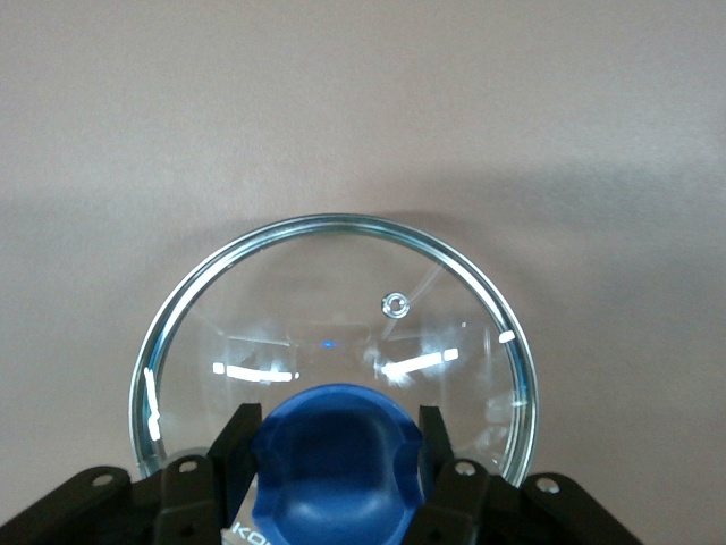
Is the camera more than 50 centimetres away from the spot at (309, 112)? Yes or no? no
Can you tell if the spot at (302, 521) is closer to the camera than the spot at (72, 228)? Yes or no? yes
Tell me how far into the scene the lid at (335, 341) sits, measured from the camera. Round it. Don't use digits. twenty-five centimetres
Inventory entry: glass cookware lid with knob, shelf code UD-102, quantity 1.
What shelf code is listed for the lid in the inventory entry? UD-102
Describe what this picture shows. Two black gripper fingers are on either side of the knob of a round, clear lid in front of a plain greyish surface.
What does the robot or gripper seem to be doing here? Gripping a lid by its knob
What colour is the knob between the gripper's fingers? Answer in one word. Blue
